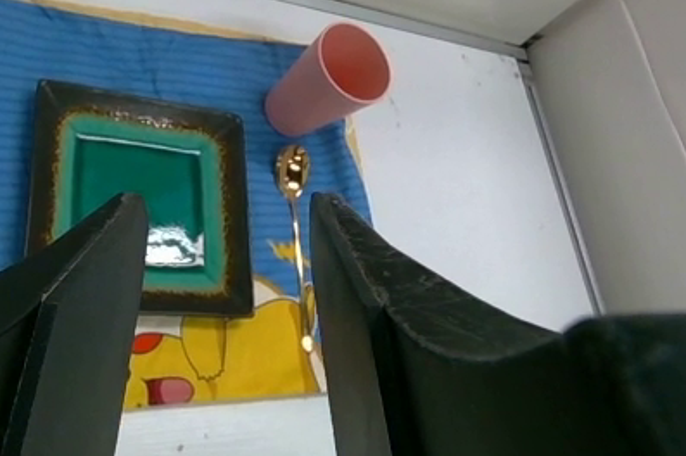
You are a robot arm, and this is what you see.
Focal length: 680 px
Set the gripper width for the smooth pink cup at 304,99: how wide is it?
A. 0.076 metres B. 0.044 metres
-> A
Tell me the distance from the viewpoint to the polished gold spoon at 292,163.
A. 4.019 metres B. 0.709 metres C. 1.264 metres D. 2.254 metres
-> B
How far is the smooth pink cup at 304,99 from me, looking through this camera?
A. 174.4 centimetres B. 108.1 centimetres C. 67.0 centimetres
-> C
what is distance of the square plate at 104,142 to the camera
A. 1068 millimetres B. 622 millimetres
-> B
